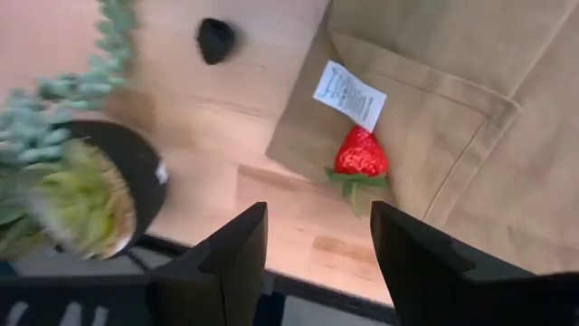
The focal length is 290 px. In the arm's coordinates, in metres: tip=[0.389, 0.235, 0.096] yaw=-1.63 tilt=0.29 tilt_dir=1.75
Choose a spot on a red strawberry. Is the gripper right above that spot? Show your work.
Red strawberry: pixel (360, 163)
Where the gripper would land: (349, 141)
Error right in the image ≈ 0.008 m
Error up in the image ≈ -0.013 m
Image right, in the arm's axes = (cos(yaw), sin(yaw)) = (cos(-1.63), sin(-1.63)) = (-0.059, -0.998)
Image up, in the arm's axes = (-sin(yaw), cos(yaw)) = (0.998, -0.059)
Move = error right · image right + error up · image up = 0.008 · (-0.059, -0.998) + (-0.013) · (0.998, -0.059) = (-0.013, -0.007) m
New position = tip + move = (0.389, 0.235) + (-0.013, -0.007) = (0.376, 0.228) m
Length of the move = √((-0.013)² + (-0.007)²) = 0.015 m
Lined up (within 0.02 m)? 0.015 < 0.02, so yes
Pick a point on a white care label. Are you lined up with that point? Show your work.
White care label: pixel (342, 91)
Where the gripper would land: (349, 141)
Error right in the image ≈ -0.009 m
Error up in the image ≈ 0.027 m
Image right, in the arm's axes = (cos(yaw), sin(yaw)) = (cos(-1.63), sin(-1.63)) = (-0.059, -0.998)
Image up, in the arm's axes = (-sin(yaw), cos(yaw)) = (0.998, -0.059)
Move = error right · image right + error up · image up = -0.009 · (-0.059, -0.998) + 0.027 · (0.998, -0.059) = (0.027, 0.007) m
New position = tip + move = (0.389, 0.235) + (0.027, 0.007) = (0.416, 0.242) m
Length of the move = √(0.027² + 0.007²) = 0.028 m
Lined up (within 0.02 m)? 0.028 ≥ 0.02, so no
